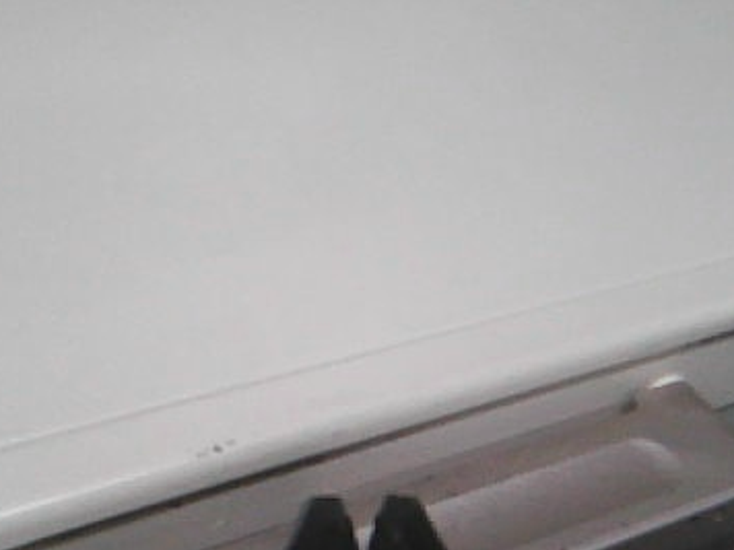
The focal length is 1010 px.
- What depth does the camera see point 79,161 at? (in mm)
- 202 mm
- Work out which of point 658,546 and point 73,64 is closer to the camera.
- Point 658,546
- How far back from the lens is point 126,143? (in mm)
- 209 mm
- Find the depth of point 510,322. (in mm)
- 174 mm
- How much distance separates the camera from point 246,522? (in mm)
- 157 mm
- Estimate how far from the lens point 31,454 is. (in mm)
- 142 mm
